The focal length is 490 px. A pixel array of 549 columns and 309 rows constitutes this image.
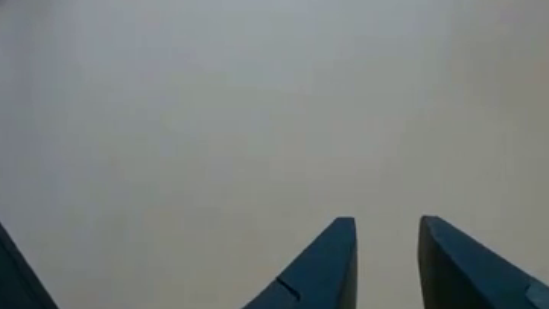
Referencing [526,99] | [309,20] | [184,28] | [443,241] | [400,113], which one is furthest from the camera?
[184,28]

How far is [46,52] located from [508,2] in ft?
1.481

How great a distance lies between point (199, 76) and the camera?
0.435 m

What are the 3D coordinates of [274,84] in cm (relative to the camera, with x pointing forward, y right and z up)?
(39.4, 0.2, 5.5)

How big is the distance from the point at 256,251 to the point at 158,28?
0.242 m

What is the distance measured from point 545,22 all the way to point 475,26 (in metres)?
0.046

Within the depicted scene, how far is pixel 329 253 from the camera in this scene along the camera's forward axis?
0.083m

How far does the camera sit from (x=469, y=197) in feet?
0.963

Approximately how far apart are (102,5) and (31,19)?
10.2 cm

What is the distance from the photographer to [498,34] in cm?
31.8

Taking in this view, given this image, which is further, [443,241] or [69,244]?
[69,244]

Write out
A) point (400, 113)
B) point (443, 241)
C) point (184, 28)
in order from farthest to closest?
point (184, 28) → point (400, 113) → point (443, 241)

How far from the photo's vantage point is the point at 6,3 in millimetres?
612

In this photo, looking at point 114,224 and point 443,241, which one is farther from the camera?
point 114,224

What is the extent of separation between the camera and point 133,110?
0.459 metres

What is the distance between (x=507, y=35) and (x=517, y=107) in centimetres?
5.4

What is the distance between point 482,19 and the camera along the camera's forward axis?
0.327 m

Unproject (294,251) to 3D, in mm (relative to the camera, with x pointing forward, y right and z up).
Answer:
(339, 15, -67)

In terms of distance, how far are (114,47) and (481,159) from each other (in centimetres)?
36.0

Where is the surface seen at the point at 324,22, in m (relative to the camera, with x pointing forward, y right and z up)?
(0.391, 0.041, 0.105)

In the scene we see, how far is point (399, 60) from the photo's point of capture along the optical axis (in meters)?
0.348

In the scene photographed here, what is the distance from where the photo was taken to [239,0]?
442 millimetres

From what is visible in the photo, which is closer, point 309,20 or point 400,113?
point 400,113
